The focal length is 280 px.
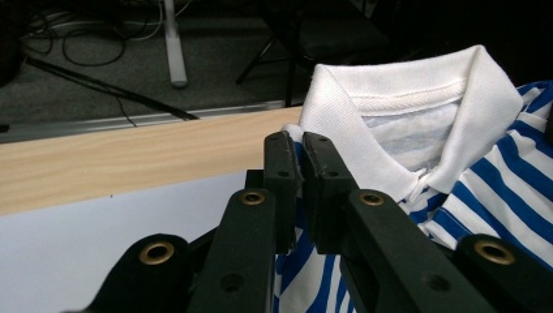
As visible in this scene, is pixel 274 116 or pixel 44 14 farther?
pixel 44 14

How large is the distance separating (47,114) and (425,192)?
1.33 metres

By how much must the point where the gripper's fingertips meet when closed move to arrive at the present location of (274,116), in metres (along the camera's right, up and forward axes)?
(-0.013, 0.056, 0.272)

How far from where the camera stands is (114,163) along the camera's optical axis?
0.30 meters

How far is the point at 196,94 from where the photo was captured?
1.27 meters

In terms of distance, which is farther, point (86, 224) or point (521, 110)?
point (86, 224)

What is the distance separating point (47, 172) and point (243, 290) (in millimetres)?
321

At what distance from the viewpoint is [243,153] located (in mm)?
336

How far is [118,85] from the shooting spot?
1.21m

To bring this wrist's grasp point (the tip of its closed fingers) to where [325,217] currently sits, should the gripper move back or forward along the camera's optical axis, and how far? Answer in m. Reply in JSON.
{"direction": "back", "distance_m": 0.030}

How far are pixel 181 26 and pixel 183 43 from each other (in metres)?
0.16

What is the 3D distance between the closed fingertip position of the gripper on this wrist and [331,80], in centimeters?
3.5

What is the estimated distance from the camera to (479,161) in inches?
6.52

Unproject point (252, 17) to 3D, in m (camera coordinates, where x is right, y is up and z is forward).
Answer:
(-0.151, 0.869, 1.762)

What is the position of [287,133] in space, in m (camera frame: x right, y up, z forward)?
(0.004, 0.009, 0.109)

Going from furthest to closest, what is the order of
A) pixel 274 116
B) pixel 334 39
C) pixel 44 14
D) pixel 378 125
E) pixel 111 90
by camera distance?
1. pixel 44 14
2. pixel 111 90
3. pixel 334 39
4. pixel 274 116
5. pixel 378 125

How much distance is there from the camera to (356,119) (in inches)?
4.60

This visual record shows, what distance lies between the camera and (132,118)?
1.12m

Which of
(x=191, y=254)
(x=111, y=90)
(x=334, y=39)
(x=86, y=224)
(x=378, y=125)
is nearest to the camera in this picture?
(x=191, y=254)

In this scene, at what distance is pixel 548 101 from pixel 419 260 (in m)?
0.17

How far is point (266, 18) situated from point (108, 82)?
2.427ft

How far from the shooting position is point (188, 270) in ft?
0.20

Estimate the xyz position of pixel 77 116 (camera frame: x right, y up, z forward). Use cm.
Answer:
(-76.7, 15.4, 108.3)

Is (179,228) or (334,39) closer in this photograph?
(179,228)

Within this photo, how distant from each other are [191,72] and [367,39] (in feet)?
2.67

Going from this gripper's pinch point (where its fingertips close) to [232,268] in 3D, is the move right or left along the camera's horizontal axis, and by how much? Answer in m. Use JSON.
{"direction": "left", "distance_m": 0.018}

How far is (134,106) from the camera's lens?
116.1 centimetres
